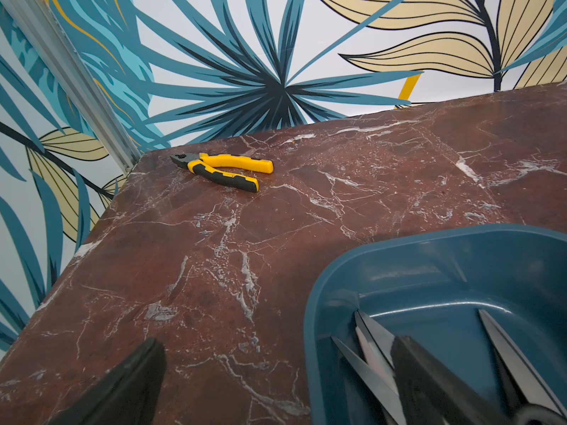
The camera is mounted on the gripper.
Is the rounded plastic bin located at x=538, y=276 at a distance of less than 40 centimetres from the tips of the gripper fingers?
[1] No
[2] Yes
2

